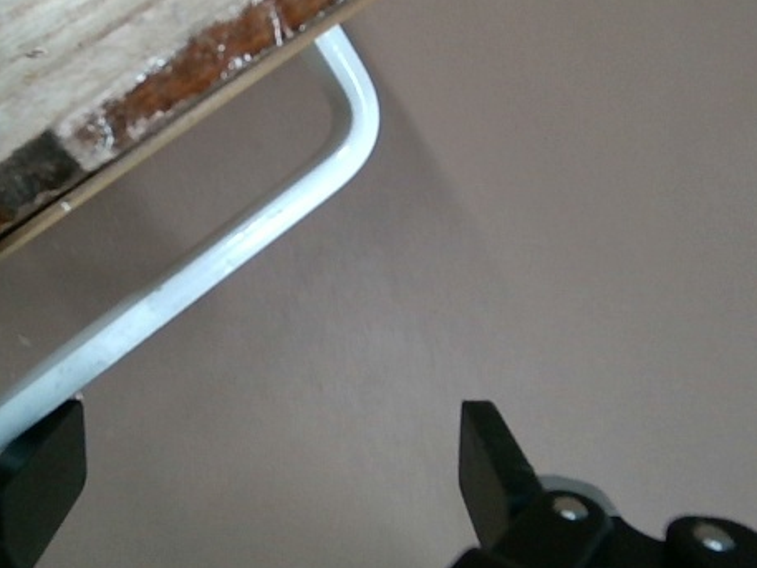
measured depth of the white handle at (270,226) = 149 mm.
wrist frame vert delta from the gripper axis to the white handle at (270,226) = 57 mm up.
